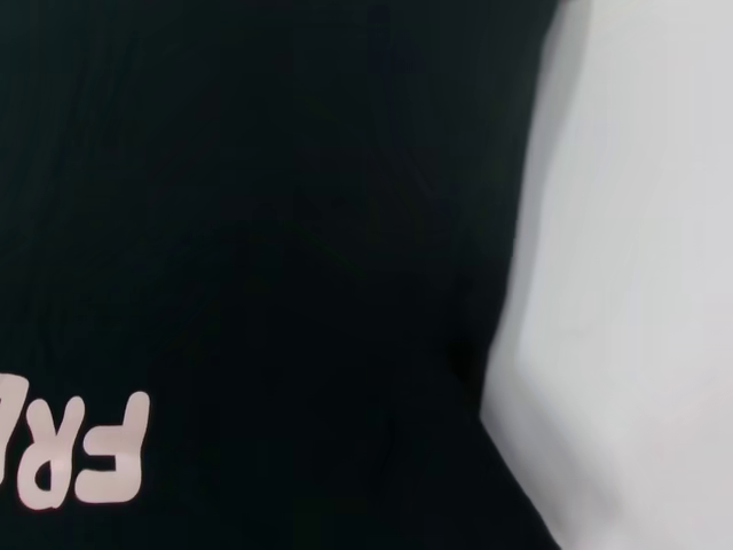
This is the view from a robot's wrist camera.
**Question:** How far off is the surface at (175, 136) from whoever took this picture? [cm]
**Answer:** 36 cm

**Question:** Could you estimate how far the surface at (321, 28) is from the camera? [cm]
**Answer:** 35 cm

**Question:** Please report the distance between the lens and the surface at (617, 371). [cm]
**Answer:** 24 cm

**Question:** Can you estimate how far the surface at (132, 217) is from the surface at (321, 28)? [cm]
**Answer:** 13 cm

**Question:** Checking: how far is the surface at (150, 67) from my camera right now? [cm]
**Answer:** 39 cm

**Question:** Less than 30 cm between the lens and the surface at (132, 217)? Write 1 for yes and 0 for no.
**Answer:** 0

